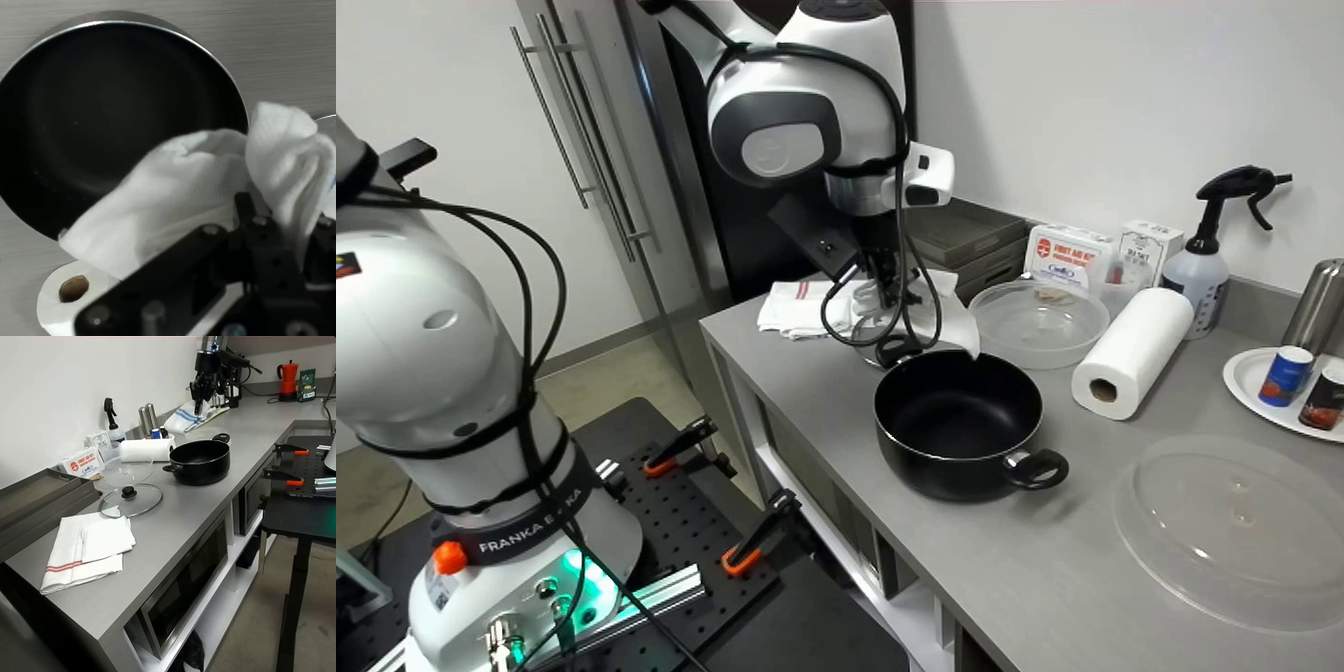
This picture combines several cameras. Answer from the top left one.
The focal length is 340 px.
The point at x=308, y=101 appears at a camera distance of 44 cm.
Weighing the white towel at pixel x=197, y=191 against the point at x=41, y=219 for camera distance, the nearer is the white towel at pixel x=197, y=191.
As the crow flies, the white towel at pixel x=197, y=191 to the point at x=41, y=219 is 27 cm.
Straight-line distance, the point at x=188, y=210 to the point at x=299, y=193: 6 cm.
